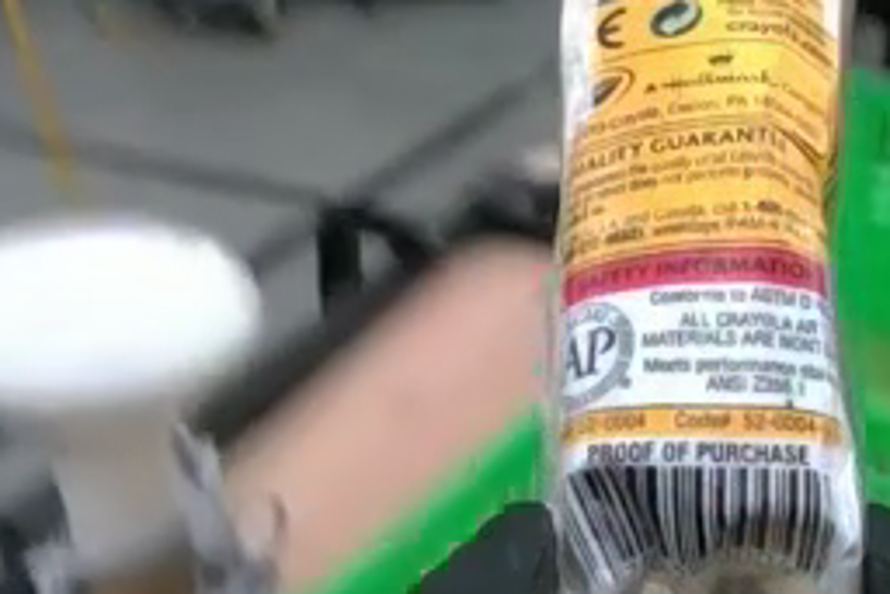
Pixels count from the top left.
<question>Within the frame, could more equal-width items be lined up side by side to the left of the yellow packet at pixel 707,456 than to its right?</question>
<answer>yes</answer>
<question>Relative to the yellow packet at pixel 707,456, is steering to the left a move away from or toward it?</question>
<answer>away from</answer>
